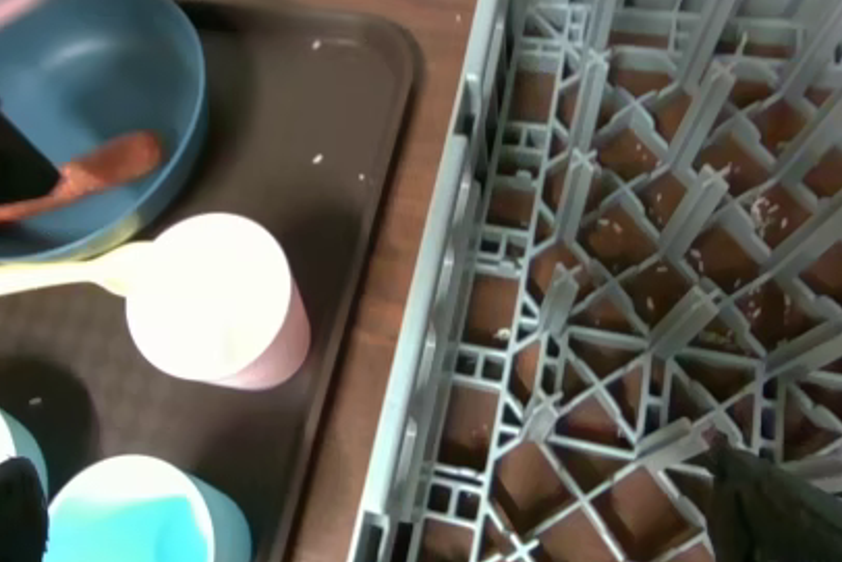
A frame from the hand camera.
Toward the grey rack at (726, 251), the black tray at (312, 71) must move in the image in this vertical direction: down.
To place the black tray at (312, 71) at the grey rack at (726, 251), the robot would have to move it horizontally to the right in the image.
